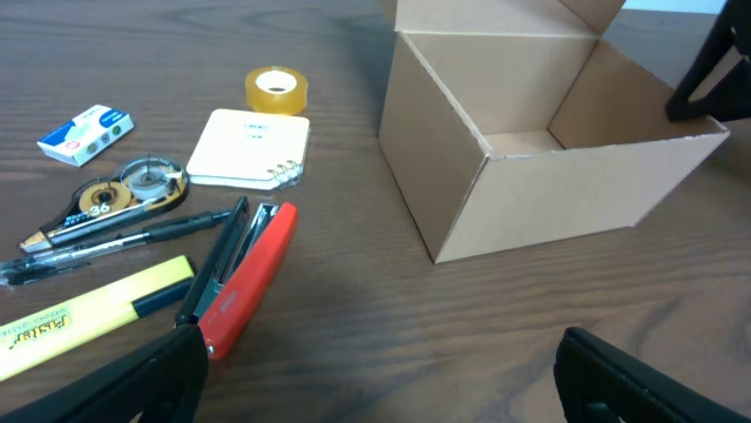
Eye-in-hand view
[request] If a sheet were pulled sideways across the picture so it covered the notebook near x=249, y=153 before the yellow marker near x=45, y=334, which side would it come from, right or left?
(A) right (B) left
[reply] (A) right
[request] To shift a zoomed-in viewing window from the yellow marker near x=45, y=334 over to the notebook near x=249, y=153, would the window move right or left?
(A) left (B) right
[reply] (B) right
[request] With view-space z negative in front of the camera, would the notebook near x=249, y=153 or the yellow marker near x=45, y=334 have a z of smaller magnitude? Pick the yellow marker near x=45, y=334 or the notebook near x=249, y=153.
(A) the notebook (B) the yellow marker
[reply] (B) the yellow marker
